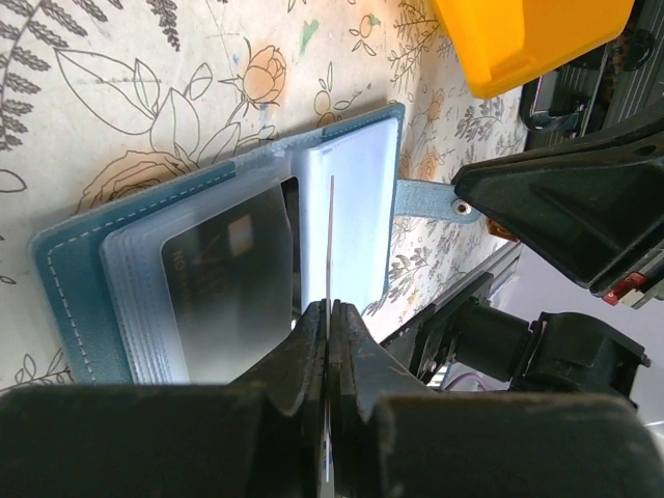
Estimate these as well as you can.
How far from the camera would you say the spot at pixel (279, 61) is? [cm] Roughly 13.9 cm.
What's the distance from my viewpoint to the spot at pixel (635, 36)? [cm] I'd estimate 37.3 cm.
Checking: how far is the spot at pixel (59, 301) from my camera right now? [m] Roughly 0.098 m.
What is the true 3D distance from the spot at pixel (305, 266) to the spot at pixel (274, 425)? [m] Straight line: 0.125 m.
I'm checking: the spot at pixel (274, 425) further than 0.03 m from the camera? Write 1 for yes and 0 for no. 1
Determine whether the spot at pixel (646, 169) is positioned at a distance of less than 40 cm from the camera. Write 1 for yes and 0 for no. 1
